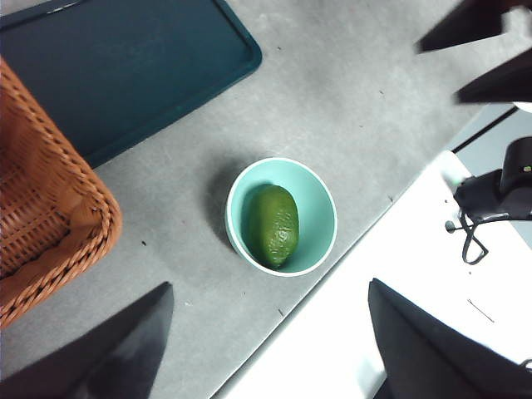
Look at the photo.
How far is it, along the gripper's heading, from the fingertips to the bowl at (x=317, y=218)? I need it in centimetres. Roughly is fine.
27 centimetres

Does the end effector need a leftward or rightward shift to align with the bowl?
Right

